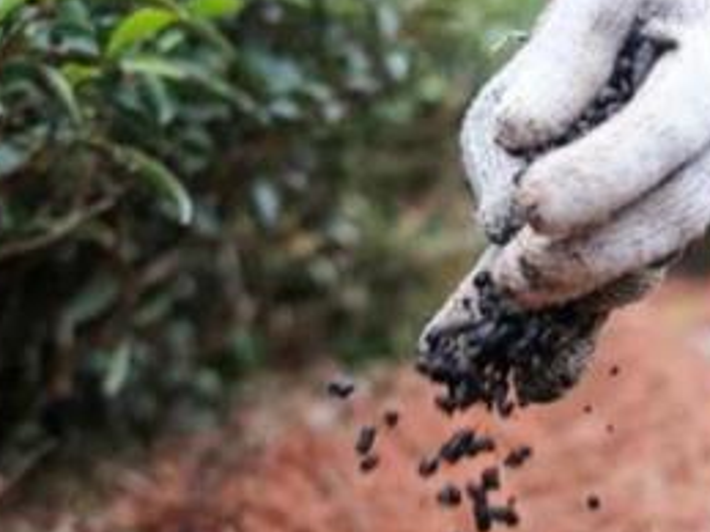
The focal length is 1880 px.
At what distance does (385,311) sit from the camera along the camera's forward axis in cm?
411

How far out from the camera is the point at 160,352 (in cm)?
329

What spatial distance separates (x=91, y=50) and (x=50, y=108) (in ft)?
0.52

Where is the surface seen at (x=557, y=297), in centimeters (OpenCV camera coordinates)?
(16, 3, 150)

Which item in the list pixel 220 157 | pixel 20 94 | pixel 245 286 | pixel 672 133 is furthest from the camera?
pixel 245 286

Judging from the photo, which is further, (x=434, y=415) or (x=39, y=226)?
(x=434, y=415)

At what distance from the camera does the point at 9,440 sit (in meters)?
2.88

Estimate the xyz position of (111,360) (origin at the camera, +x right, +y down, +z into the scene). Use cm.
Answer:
(-36, 14, 279)

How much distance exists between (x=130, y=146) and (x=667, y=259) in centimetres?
94

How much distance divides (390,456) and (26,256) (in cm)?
121

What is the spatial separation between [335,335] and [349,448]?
19.5 inches

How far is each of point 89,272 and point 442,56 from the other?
1117 mm

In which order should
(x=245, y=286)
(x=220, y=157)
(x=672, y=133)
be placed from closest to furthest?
(x=672, y=133), (x=220, y=157), (x=245, y=286)

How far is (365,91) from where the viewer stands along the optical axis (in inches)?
121

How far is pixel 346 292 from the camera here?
12.8 ft

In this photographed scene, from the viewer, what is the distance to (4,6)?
177 cm

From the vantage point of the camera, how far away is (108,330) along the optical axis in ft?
9.30

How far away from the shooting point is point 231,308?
3441mm

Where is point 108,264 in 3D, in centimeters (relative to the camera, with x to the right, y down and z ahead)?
(-36, 0, 279)

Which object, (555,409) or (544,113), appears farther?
(555,409)

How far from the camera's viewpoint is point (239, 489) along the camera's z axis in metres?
3.13

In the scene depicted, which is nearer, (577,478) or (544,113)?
(544,113)

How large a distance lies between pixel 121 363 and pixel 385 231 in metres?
1.43
